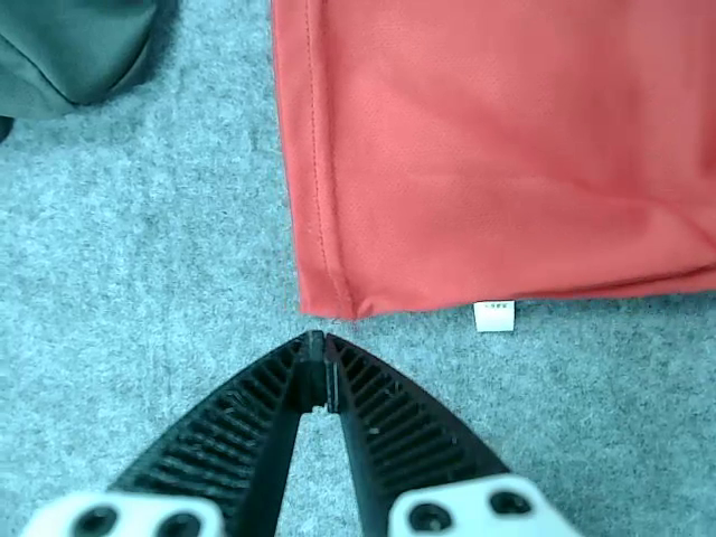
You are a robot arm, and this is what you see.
(1) For this image, determine the depth of the spot at pixel column 52, row 364. Use a full sentence.
Solution: The depth of the spot at pixel column 52, row 364 is 0.21 m.
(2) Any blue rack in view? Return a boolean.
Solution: false
(3) is there a dark green cloth here
Return a boolean.
Solution: true
(4) Point to a small white label. It may not be in the frame, in which case answer 'N/A'.
Solution: column 493, row 317
